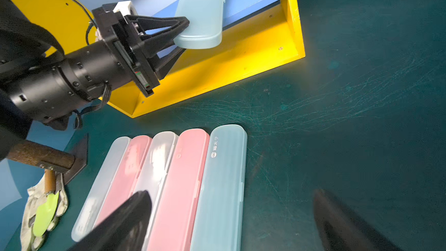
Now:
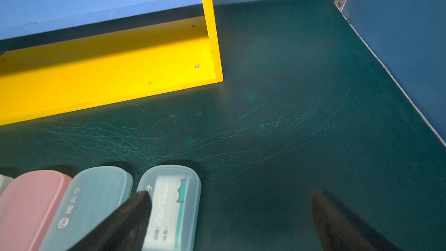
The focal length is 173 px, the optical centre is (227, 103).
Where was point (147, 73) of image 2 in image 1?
[242, 61]
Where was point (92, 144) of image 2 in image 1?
[215, 113]
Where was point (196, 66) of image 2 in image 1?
[280, 48]
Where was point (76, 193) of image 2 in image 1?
[216, 139]
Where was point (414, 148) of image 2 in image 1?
out of view
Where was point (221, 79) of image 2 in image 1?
[303, 55]
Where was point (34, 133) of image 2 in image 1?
[181, 110]
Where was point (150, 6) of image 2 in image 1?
[251, 9]
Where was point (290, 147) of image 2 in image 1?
[381, 102]
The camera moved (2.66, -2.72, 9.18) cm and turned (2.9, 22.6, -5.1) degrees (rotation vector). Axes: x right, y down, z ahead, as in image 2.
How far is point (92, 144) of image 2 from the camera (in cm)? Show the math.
In image 1: (215, 113)
Lens distortion: small
With the camera's turn undone = (215, 113) rotated by (-2.9, -22.6, 5.1) degrees = (139, 119)
Shift in x = 139 - 92 = 47 px
Pixels from centre = 139 - 227 = -88 px
Depth = (focal length * move right - pixels from centre * move ahead) / shift = (173 * 2.66 - (-88) * 9.18) / 47 = (460.18 - (-807.84)) / 47 = 1268.02 / 47 = 27.0 cm
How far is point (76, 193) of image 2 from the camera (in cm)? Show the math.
In image 1: (216, 139)
Lens distortion: small, but non-square pixels can throw off triangulation
Depth ~ 21.4 cm
